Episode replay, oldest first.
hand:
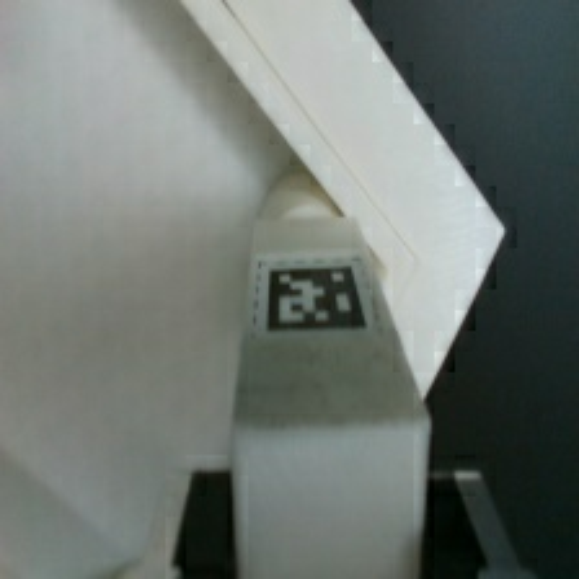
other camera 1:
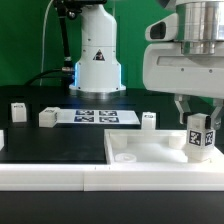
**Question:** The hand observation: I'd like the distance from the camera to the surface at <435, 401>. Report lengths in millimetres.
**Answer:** Roughly 172 mm.

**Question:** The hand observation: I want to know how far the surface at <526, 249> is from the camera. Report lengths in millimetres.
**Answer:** It's about 163 mm away.

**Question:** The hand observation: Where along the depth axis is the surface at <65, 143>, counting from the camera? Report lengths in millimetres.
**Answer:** It's 138 mm away.

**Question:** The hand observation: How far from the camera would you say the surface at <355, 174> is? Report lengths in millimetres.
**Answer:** The surface at <355, 174> sits about 122 mm away.

